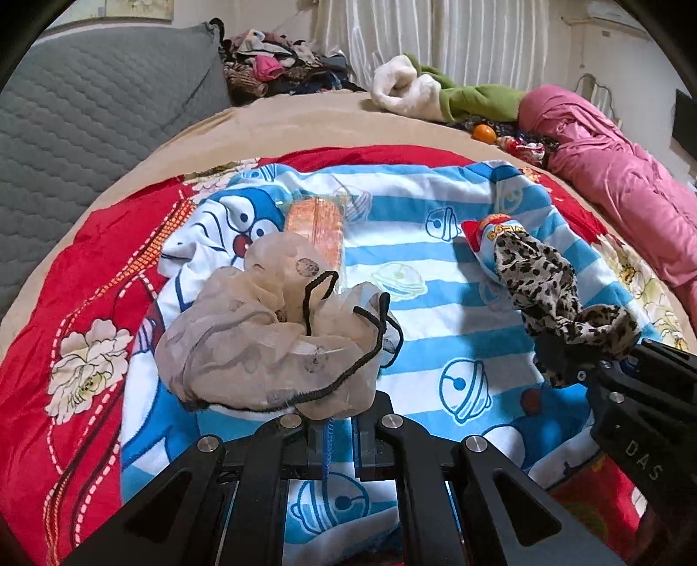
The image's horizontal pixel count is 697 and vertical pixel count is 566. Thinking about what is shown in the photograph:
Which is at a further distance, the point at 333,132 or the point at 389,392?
the point at 333,132

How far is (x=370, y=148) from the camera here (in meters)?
0.28

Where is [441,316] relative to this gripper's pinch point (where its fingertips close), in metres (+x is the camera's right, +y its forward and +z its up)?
(0.063, 0.035, 0.023)

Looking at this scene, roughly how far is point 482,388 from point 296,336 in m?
0.11

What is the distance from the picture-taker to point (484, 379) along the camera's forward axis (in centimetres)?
13.6

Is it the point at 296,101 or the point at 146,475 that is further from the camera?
the point at 296,101

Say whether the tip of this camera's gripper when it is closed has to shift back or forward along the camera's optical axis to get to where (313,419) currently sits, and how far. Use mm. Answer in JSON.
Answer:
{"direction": "back", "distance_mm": 52}

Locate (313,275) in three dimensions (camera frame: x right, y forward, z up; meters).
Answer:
(-0.012, 0.107, 0.009)

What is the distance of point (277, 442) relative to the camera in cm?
6.8

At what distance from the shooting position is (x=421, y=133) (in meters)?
0.50

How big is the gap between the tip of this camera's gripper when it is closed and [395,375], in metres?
0.03

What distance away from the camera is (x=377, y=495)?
0.320 ft

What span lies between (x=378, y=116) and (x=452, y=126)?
0.22 m

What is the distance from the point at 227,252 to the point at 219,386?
13.1 cm

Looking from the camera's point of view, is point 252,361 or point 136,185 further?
point 136,185

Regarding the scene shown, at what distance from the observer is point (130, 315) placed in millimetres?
154

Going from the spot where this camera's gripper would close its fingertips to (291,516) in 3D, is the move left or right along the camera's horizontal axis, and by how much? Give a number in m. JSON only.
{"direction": "left", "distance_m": 0.022}

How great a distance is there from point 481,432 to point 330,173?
213 mm

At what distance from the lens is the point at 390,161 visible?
0.27 meters

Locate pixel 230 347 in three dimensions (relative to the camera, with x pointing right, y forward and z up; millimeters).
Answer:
(-34, 75, -15)

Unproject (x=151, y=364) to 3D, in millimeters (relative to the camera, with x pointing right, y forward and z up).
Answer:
(-87, 96, -30)

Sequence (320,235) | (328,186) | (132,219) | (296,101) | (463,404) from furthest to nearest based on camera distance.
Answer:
(296,101)
(132,219)
(328,186)
(320,235)
(463,404)

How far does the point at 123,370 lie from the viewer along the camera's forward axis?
12.8 centimetres

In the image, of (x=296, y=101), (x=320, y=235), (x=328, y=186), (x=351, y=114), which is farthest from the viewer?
(x=296, y=101)

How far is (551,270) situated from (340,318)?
0.12 meters

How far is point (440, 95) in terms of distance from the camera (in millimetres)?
570

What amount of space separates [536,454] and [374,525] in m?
0.10
